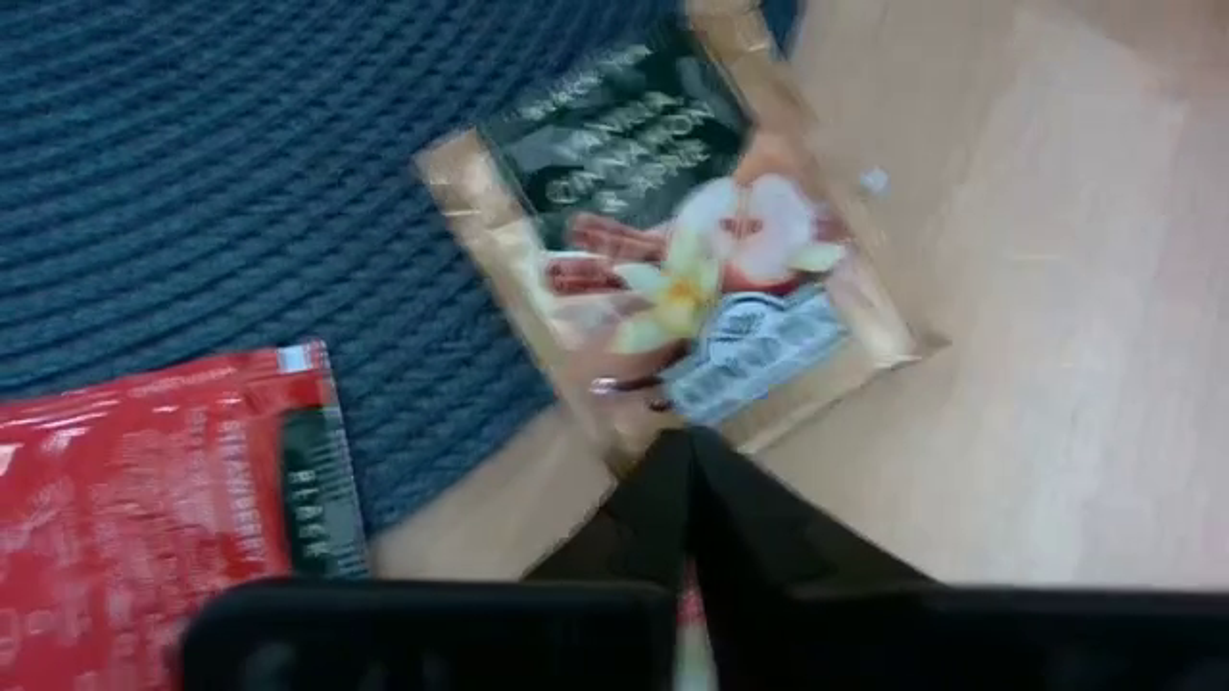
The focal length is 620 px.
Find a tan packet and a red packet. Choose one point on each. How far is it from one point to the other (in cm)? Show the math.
Tan packet: pixel (663, 233), depth ≈ 10.3 cm
Red packet: pixel (177, 476), depth ≈ 9.0 cm
Offset in the image plane ≈ 8.1 cm
Depth offset = 10.3 − 9.0 = 1.3 cm
Total distance = √(offset in the image plane² + depth offset²) = √(8.1² + 1.3²) = 8.2 cm
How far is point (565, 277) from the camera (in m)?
0.102
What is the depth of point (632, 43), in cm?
11.3
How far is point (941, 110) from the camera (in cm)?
12.5
